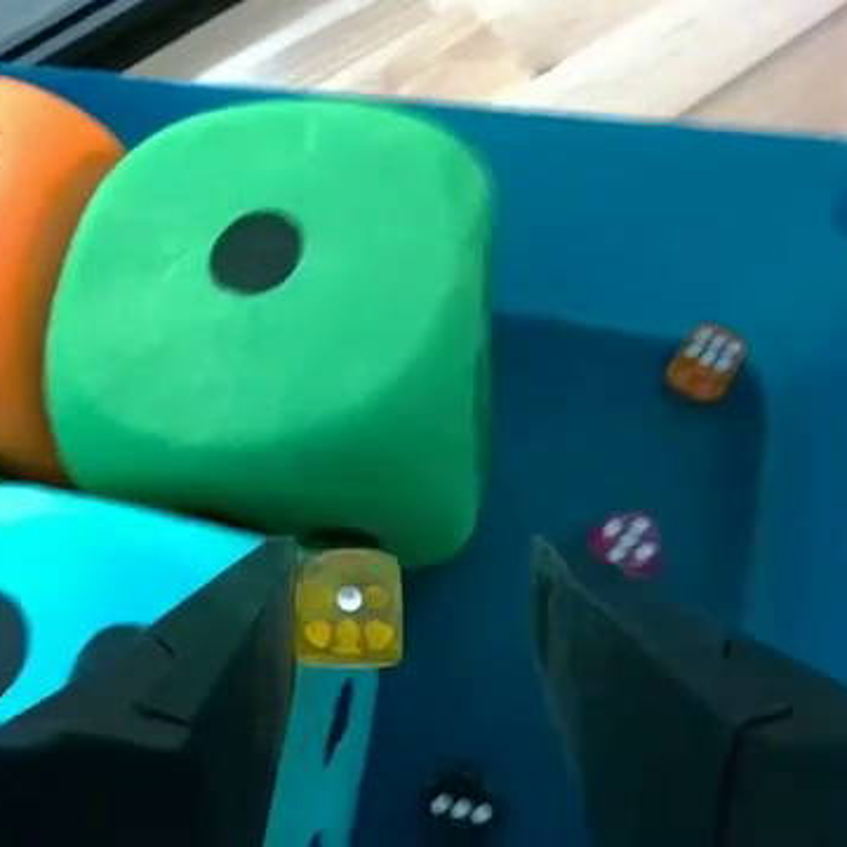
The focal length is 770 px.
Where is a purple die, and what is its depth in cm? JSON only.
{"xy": [624, 547], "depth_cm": 17.3}
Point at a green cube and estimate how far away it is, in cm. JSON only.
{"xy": [271, 330], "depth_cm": 12.9}
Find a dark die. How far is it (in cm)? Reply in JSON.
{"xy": [462, 808], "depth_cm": 17.0}
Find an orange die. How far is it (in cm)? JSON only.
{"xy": [704, 361], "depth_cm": 18.5}
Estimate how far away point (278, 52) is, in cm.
26.4
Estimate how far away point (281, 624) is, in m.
0.087
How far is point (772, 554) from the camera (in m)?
0.176
